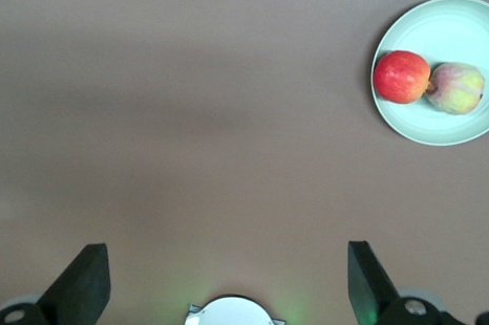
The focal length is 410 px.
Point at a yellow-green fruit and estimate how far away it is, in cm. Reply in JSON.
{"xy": [454, 90], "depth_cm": 56.2}
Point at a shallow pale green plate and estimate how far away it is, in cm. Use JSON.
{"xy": [456, 27], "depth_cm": 60.7}
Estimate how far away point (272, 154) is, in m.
0.677
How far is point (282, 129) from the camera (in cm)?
66.6
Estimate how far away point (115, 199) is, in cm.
71.9
